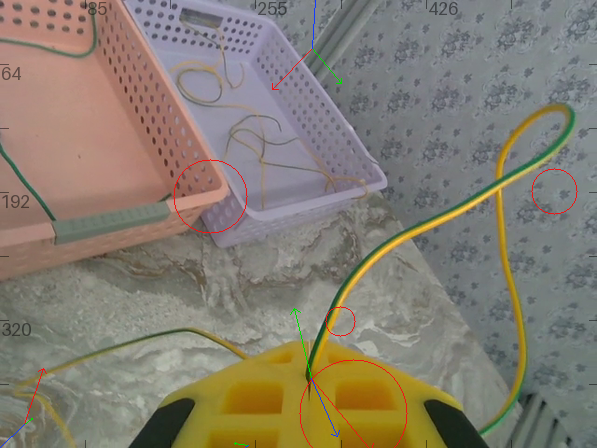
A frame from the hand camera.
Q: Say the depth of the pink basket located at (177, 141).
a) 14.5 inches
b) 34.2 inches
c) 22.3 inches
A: a)
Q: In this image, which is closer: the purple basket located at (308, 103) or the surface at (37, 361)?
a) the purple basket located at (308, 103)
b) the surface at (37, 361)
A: b)
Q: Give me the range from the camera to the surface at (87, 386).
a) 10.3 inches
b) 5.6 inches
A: a)
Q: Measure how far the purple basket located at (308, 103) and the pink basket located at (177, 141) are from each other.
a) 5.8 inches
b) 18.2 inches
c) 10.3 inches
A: c)
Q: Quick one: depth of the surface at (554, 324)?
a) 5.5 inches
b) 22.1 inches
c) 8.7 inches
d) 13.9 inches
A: b)
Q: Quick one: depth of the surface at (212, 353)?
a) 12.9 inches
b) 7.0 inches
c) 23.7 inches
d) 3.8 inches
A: a)
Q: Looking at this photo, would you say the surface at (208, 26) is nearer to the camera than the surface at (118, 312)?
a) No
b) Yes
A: a)
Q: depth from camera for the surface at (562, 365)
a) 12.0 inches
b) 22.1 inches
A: b)
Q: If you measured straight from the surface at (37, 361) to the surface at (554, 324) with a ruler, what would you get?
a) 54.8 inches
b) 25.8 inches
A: b)
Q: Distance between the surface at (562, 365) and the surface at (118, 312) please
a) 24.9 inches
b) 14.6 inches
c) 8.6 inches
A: a)
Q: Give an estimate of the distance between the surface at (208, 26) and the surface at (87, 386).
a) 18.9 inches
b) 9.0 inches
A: a)
